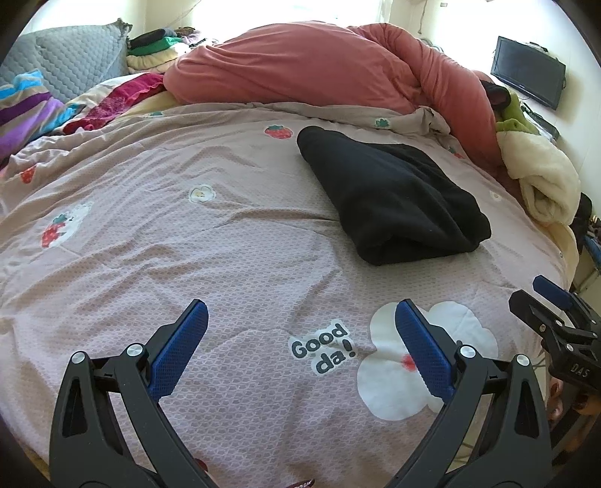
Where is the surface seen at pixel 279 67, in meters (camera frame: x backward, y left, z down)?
(-0.436, 0.049, -0.407)

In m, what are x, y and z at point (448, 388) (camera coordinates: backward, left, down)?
(-0.054, -0.050, 0.051)

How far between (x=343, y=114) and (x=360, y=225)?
0.41 m

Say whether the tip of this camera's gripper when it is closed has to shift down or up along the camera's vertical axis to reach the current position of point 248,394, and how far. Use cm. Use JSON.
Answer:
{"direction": "down", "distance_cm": 5.6}

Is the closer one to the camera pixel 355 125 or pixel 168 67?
pixel 355 125

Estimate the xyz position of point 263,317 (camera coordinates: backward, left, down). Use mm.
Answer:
(-155, 26, 54)

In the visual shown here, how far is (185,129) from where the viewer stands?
384mm

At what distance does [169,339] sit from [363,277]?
16.2cm

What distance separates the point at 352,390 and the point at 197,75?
2.278 feet

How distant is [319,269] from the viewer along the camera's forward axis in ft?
0.65

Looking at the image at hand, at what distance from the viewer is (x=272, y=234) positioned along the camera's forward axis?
227 millimetres

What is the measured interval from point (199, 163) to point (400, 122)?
49.1 cm

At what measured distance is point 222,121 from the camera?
1.414 feet

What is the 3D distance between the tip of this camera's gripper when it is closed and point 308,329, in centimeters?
3.6

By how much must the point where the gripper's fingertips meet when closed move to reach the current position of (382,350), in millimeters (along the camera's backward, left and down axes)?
(-15, -60, 45)

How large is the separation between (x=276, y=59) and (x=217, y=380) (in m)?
0.60

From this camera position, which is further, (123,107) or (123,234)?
(123,107)

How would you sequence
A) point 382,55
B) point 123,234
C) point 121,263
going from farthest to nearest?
point 382,55
point 123,234
point 121,263

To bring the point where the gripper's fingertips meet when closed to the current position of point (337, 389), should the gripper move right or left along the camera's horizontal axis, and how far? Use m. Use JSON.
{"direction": "right", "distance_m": 0.024}

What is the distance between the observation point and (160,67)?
1.13m

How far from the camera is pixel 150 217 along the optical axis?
21.7 centimetres

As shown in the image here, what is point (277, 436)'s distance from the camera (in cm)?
9.4

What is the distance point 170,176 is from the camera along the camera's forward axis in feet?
0.92

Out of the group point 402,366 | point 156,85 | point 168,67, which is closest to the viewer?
point 402,366

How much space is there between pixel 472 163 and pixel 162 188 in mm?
767

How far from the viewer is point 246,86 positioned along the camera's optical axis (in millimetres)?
469

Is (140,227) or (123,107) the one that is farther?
(123,107)
